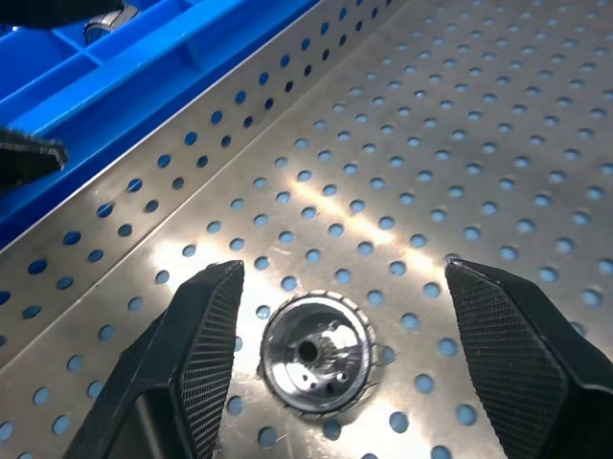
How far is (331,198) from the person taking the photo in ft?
0.596

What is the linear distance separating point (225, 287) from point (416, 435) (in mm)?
91

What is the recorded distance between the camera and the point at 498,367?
0.077 m

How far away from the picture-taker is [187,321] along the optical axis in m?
0.070

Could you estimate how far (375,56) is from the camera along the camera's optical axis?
8.99 inches

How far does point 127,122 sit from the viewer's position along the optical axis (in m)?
0.157

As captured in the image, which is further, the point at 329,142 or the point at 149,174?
the point at 329,142

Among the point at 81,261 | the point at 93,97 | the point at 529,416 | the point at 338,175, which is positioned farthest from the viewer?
the point at 338,175

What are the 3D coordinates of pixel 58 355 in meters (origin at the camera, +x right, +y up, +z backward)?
(-0.100, -0.051, -0.155)

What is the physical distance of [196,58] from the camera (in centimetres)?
16.4

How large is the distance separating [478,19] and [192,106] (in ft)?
0.631

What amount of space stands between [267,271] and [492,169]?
11.7 centimetres

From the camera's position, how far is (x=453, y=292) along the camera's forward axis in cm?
10.2

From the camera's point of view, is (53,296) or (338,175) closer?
(53,296)

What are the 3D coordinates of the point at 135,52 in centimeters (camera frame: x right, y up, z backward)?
(-6.6, 7.1, -14.8)

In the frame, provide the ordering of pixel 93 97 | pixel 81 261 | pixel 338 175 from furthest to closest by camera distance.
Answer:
pixel 338 175 → pixel 81 261 → pixel 93 97

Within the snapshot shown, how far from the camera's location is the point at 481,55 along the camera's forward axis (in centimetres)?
22.0

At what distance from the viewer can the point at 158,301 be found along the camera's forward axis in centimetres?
16.2

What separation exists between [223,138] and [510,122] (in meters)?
0.145

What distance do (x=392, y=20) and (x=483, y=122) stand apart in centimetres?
10.1

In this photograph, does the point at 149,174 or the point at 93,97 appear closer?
the point at 93,97

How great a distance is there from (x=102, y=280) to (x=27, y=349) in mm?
39

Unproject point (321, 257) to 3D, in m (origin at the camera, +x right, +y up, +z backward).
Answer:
(0.008, -0.011, -0.166)
